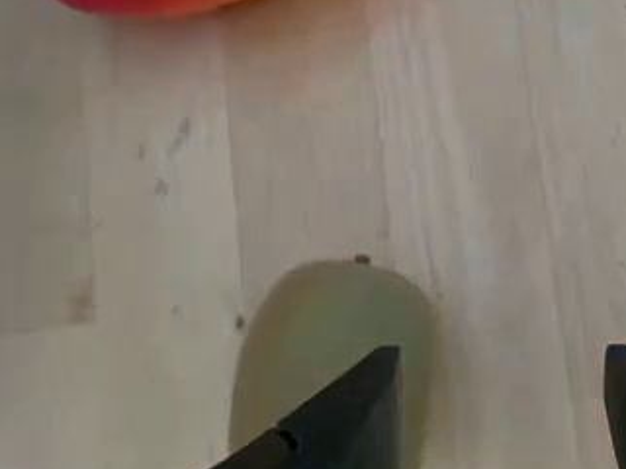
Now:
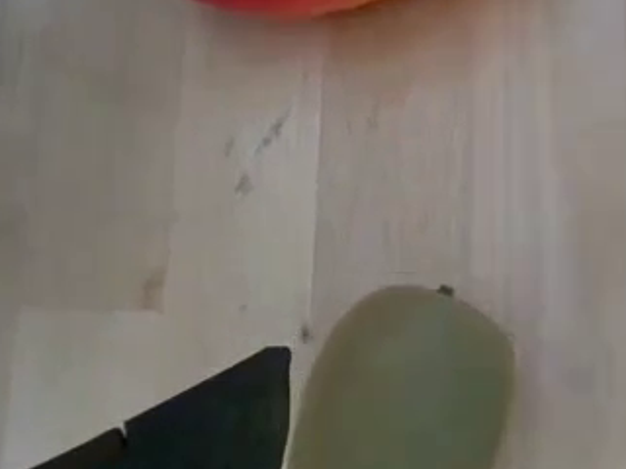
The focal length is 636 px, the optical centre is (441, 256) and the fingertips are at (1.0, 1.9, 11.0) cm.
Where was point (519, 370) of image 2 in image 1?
[448, 330]
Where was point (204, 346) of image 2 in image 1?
[144, 352]
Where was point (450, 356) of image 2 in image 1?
[373, 322]
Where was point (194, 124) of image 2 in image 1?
[102, 134]
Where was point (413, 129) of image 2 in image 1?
[318, 110]
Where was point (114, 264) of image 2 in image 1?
[40, 284]
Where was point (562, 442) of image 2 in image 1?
[500, 392]
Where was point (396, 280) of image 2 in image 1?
[314, 256]
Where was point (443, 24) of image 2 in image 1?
[333, 4]
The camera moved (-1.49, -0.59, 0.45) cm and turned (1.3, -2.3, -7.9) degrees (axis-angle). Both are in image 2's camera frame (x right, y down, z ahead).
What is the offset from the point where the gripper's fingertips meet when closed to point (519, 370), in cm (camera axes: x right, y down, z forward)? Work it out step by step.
In image 1: (448, 330)
Lens distortion: small
Without the rotation = (448, 330) rotated by (-1.3, 2.3, 7.9) degrees = (462, 347)
Disparity in x = 462 - 519 = -57 px
Pixels from centre = 462 - 441 = 21 px
Depth = (focal length · move right - pixels from centre · move ahead) / disparity = (636 · (-1.49) - 21 · 0.45) / (-57) = (-947.64 - 9.45) / (-57) = -957.09 / (-57) = 16.8 cm
Right of the camera = (x - centre x) · depth / focal length = (519 - 441) · 16.8 / 636 = 2.1 cm
Down from the camera = (y - centre y) · depth / focal length = (370 - 256) · 16.8 / 636 = 3.0 cm
From the fingertips = (right, down, depth) - fingertips = (2.1, 3.0, 16.8) - (1.0, 1.9, 11.0) = (1.1, 1.1, 5.8) cm
If I closed now, would that point be between the fingertips? no
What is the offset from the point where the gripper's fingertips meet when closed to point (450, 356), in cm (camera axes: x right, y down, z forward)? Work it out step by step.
In image 1: (373, 322)
Lens distortion: small
Without the rotation = (373, 322) rotated by (-1.3, 2.3, 7.9) degrees = (389, 328)
Disparity in x = 389 - 450 = -61 px
Pixels from centre = 389 - 441 = -52 px
Depth = (focal length · move right - pixels from centre · move ahead) / disparity = (636 · (-1.49) - (-52) · 0.45) / (-61) = (-947.64 - (-23.4)) / (-61) = -924.24 / (-61) = 15.2 cm
Right of the camera = (x - centre x) · depth / focal length = (450 - 441) · 15.2 / 636 = 0.2 cm
Down from the camera = (y - centre y) · depth / focal length = (356 - 256) · 15.2 / 636 = 2.4 cm
From the fingertips = (right, down, depth) - fingertips = (0.2, 2.4, 15.2) - (1.0, 1.9, 11.0) = (-0.8, 0.5, 4.2) cm
If I closed now, would that point be between the fingertips? no
